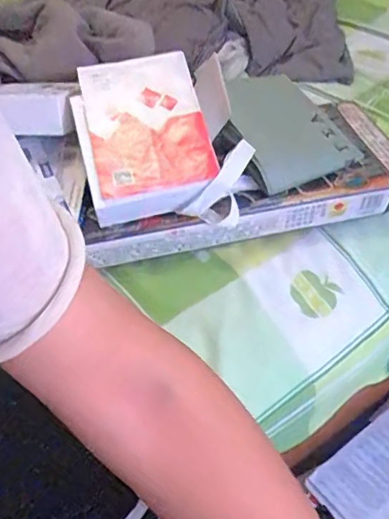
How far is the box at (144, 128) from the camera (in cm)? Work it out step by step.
Endpoints: (128, 59), (164, 214)
Actual size ~ 20.3 cm
Size in the image = sqrt((164 - 128)**2 + (214 - 59)**2) = 159 px
Focal length ~ 540 px
Depth = focal length * actual size / size in the image = 540 * 20.3 / 159 = 68.9 cm
